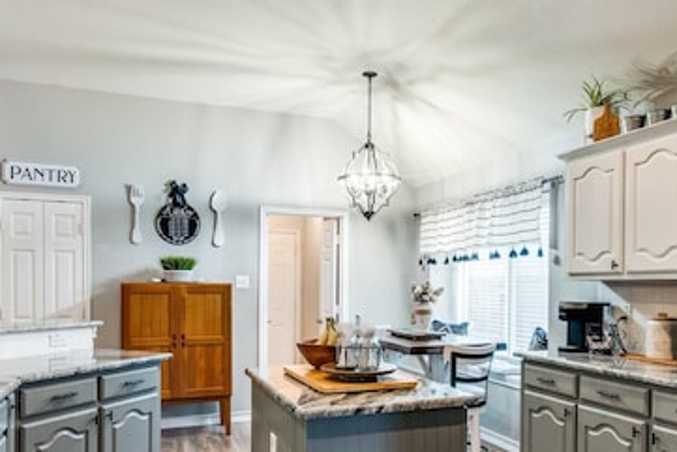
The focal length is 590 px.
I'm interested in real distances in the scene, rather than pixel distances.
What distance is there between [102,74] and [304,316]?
142 inches

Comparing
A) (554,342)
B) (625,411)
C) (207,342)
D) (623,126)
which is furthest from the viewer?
(207,342)

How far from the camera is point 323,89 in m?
5.03

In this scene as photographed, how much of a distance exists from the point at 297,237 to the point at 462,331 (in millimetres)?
2832

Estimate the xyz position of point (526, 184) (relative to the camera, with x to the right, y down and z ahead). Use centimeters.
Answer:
(141, -30, 437)

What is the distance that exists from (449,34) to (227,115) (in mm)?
2669

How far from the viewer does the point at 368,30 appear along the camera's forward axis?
149 inches

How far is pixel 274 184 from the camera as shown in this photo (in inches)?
228

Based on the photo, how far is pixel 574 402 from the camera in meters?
2.91

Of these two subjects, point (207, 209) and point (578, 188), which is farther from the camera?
point (207, 209)

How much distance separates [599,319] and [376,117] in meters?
2.86

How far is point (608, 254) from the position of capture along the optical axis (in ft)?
10.6

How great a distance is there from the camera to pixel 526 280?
4.61 metres

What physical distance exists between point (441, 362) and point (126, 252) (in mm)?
2901

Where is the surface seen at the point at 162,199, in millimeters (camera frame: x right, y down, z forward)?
(-1572, -216, 5435)

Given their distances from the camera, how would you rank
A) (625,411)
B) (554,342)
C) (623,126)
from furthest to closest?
1. (554,342)
2. (623,126)
3. (625,411)

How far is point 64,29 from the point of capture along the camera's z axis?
13.5 feet

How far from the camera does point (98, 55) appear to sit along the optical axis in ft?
14.9

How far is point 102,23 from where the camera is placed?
158 inches

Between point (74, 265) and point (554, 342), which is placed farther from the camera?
point (74, 265)

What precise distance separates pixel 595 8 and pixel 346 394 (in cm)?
227

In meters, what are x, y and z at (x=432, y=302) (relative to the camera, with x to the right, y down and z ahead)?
(0.91, 0.75, 5.54)
